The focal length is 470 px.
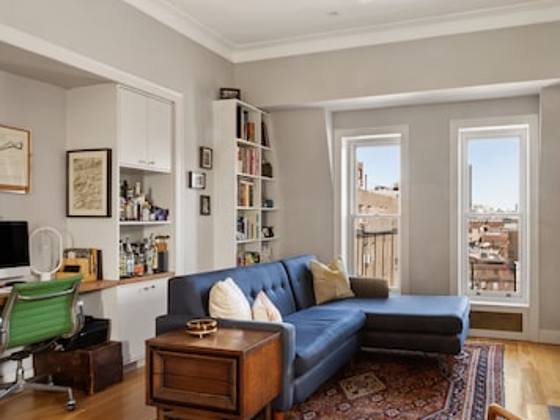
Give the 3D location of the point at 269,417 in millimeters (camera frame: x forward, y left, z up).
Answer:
(2553, 44, -1130)

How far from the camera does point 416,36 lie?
14.5ft

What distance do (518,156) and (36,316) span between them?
14.5ft

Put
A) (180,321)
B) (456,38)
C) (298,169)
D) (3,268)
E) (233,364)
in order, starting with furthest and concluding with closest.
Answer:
(298,169) > (456,38) > (3,268) > (180,321) > (233,364)

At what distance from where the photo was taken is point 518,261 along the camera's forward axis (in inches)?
181

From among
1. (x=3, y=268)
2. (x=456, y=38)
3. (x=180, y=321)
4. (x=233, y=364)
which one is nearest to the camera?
(x=233, y=364)

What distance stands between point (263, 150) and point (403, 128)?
1.61 m

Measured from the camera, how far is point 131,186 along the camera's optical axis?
436cm

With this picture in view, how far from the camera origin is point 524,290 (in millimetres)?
4547

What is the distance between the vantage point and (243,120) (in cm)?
508

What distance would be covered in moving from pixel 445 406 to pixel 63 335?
8.44 feet

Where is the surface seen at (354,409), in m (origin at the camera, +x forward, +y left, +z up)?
(2.92, -0.49, -1.27)

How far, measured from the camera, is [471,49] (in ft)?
13.8

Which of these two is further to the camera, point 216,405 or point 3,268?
point 3,268

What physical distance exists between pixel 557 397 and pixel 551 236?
5.68 ft

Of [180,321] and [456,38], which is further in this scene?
[456,38]

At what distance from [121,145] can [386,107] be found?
2.73 metres

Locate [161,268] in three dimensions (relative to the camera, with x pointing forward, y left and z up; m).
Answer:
(4.40, 1.04, -0.53)

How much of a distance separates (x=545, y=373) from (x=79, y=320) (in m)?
3.48

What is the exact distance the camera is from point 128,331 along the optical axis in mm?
3916

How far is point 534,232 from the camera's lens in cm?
436

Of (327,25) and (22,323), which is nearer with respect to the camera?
(22,323)

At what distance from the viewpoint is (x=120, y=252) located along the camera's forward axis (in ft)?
13.2
